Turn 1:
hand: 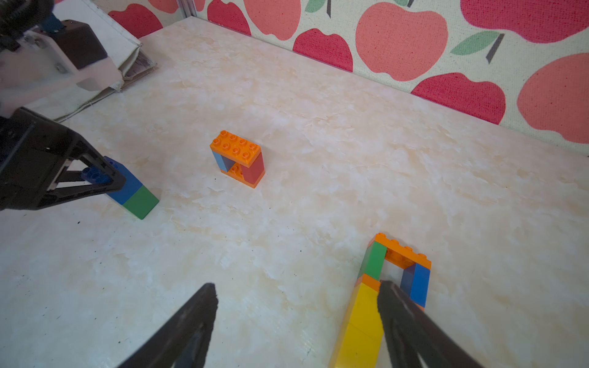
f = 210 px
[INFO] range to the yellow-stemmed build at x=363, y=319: 20.4 centimeters.
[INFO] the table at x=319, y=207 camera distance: 30.4 centimeters.
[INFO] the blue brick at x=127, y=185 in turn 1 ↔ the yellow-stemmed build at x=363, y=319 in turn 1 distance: 29.4 centimeters.
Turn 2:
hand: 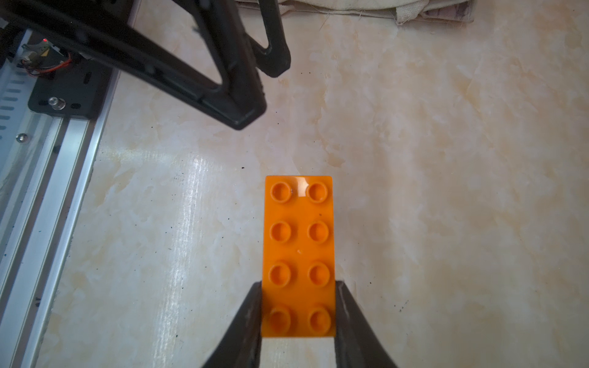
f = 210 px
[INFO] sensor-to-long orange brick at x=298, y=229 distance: 8.9 centimeters.
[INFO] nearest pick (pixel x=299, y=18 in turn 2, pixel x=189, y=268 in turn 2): Pixel x=189, y=268 in turn 2.
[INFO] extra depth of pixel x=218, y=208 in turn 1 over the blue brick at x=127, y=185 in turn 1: 5.6 centimeters.
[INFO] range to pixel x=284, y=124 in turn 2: 25.2 centimeters.
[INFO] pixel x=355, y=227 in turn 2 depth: 23.0 centimeters.
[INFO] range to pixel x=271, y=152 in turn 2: 24.4 centimeters.
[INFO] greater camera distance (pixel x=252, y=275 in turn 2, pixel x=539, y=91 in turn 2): Pixel x=539, y=91 in turn 2.
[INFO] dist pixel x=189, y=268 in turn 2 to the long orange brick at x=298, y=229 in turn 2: 18.0 centimeters.
